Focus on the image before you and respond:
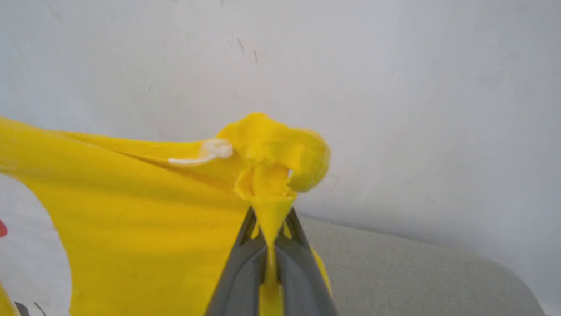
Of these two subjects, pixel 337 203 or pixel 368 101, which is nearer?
pixel 368 101

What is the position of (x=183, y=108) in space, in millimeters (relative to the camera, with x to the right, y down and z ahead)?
(-150, -76, 435)

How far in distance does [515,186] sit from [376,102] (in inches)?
8.28

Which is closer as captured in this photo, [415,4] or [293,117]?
[415,4]

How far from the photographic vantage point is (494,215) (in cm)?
38.1

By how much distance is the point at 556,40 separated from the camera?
0.816 ft

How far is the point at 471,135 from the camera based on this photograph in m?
0.325

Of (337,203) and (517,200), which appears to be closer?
(517,200)

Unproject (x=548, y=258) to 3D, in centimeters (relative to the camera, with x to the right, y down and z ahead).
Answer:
(40.7, 15.0, 39.4)

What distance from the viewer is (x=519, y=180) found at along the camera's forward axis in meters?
0.339

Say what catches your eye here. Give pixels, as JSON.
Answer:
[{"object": "shirt", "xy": [139, 229]}]

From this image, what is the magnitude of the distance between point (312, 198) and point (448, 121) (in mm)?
232

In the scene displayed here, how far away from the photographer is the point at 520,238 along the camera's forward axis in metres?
0.390

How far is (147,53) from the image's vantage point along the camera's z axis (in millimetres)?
391

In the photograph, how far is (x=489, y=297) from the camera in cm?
29.7

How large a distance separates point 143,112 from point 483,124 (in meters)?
0.485

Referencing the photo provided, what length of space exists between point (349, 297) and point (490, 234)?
0.263m

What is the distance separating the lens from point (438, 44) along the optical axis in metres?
0.281
